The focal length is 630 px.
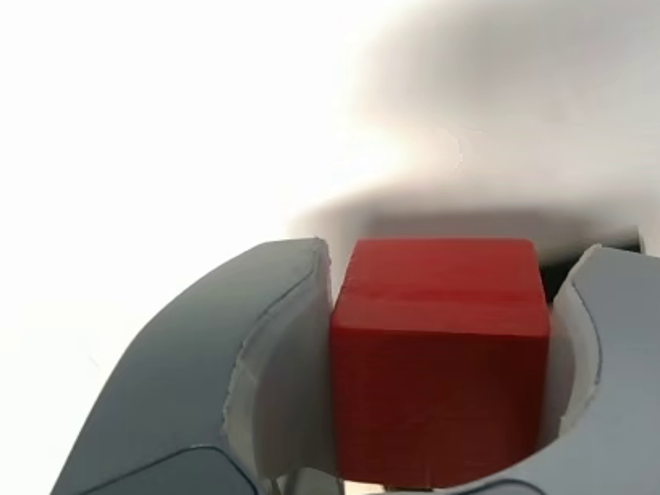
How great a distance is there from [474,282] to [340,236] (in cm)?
6.6

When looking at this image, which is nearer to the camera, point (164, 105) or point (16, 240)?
point (164, 105)

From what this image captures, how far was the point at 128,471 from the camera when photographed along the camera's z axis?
2.82 inches

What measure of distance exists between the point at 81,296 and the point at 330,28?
11.4 cm

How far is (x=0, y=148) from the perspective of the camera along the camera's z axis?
18.4 centimetres

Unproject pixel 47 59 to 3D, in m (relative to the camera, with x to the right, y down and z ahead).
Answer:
(-0.075, -0.050, 0.172)

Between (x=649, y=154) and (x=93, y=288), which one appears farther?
(x=93, y=288)

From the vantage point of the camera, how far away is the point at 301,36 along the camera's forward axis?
164mm

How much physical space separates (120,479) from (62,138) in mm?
134

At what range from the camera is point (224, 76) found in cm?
17.0

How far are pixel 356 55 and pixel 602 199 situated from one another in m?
0.077

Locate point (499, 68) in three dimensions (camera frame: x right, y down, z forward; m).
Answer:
(0.042, -0.044, 0.162)

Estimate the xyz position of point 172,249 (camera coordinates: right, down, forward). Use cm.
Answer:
(-4.8, 0.1, 19.2)

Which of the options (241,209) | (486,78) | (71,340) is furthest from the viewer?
(71,340)

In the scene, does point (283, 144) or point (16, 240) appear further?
point (16, 240)

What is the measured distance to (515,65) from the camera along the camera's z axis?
0.530 ft

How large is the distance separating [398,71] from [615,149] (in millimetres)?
60

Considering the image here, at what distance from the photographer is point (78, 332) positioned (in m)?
0.208

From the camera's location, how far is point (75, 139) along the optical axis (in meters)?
0.181

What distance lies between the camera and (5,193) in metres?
0.190

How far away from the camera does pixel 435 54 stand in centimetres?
16.3

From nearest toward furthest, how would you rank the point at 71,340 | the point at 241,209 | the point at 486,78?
the point at 486,78 < the point at 241,209 < the point at 71,340

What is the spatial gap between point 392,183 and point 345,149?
0.052 feet
